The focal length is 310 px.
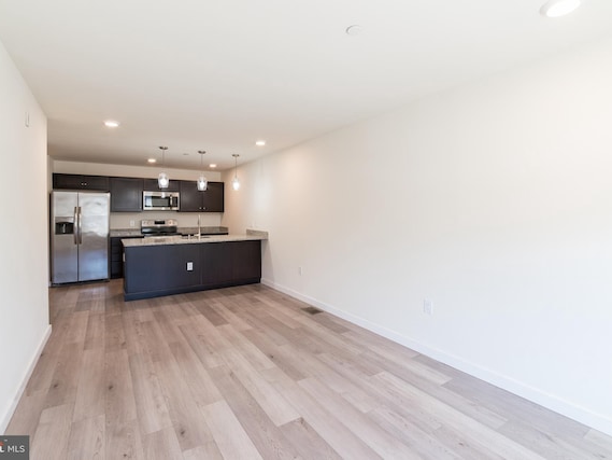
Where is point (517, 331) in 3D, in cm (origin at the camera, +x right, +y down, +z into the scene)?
(154, 73, 232)

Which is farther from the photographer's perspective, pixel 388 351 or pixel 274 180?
pixel 274 180

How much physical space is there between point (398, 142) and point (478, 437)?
245 centimetres

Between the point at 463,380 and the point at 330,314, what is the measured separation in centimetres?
182

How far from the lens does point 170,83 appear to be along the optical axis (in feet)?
8.28

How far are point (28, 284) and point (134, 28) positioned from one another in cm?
215

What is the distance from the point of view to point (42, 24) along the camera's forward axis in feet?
5.70

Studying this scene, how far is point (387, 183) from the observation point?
10.8 ft

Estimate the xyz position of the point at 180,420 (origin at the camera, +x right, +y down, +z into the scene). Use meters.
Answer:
(-0.79, 1.19, 1.95)

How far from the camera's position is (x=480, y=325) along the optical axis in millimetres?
2534

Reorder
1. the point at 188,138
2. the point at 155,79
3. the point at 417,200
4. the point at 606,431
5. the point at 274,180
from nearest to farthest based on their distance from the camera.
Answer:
1. the point at 606,431
2. the point at 155,79
3. the point at 417,200
4. the point at 188,138
5. the point at 274,180

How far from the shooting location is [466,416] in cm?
205

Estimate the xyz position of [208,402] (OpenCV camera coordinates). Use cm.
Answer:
(-68, 119, 215)

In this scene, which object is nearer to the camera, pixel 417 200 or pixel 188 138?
pixel 417 200

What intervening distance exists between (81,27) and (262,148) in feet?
10.6

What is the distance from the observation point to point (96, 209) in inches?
220

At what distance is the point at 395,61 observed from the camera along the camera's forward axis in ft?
7.30

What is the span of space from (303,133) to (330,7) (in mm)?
2476

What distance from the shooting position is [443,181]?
276 cm

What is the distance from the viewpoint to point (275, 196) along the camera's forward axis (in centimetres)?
535

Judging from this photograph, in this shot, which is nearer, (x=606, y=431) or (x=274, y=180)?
(x=606, y=431)

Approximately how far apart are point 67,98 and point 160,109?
30.7 inches

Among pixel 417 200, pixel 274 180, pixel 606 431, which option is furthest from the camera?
pixel 274 180
